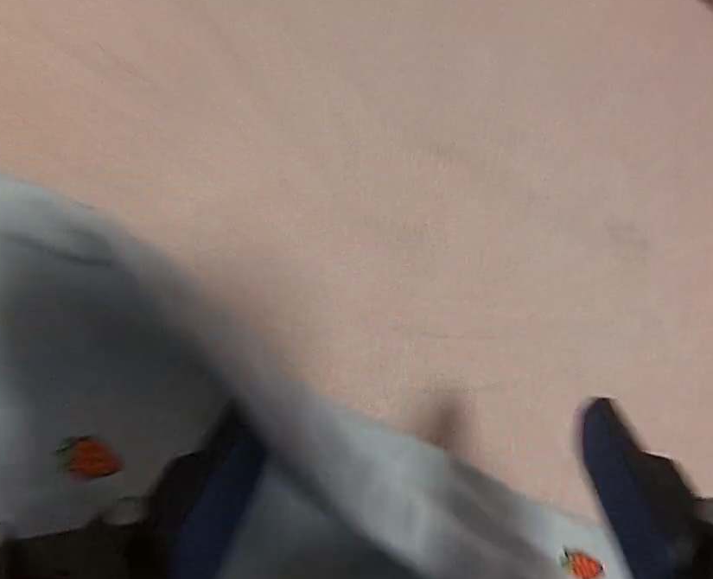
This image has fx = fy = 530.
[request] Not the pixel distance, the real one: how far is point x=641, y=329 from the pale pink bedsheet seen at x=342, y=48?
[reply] 165mm.
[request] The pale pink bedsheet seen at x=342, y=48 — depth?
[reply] 188mm.
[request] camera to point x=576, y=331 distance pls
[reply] 184mm.
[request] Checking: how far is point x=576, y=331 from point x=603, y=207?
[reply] 63mm.
